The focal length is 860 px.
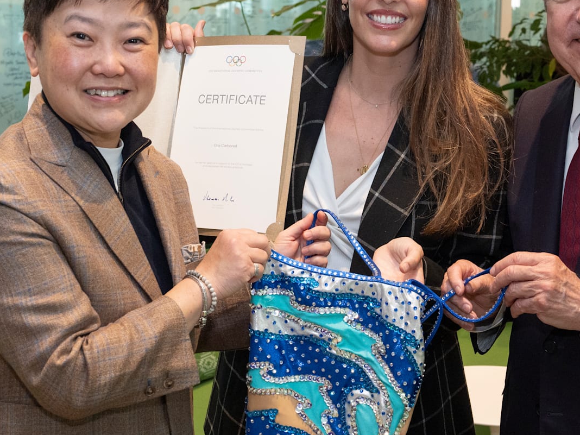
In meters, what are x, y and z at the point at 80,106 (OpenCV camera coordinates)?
(-0.32, -0.17, 1.31)

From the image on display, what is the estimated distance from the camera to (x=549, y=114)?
1.74 m

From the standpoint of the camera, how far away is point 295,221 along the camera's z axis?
183 cm

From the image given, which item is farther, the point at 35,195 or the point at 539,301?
the point at 539,301

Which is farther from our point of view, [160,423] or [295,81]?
[295,81]

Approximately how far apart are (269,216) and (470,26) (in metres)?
8.04

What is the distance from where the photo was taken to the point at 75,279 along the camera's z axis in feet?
4.08

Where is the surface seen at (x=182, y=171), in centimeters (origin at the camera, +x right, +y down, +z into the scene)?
(-22, -9, 178)

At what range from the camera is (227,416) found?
1842 mm

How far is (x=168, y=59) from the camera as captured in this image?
2.03m

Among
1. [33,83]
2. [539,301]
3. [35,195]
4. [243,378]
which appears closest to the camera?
[35,195]

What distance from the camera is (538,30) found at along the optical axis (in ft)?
22.5

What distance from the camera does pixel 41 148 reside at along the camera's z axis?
4.22ft

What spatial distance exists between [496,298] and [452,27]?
0.61 m

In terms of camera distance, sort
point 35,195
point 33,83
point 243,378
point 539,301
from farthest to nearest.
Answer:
1. point 33,83
2. point 243,378
3. point 539,301
4. point 35,195

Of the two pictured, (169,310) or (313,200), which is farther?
(313,200)

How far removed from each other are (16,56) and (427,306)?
684 centimetres

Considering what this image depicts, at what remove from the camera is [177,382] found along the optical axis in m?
1.27

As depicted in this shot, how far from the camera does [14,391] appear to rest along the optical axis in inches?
50.2

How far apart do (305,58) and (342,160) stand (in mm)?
355

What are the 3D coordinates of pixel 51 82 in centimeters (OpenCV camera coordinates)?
(-36, -21, 131)

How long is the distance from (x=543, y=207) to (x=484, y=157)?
177mm

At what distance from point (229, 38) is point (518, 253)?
900 mm
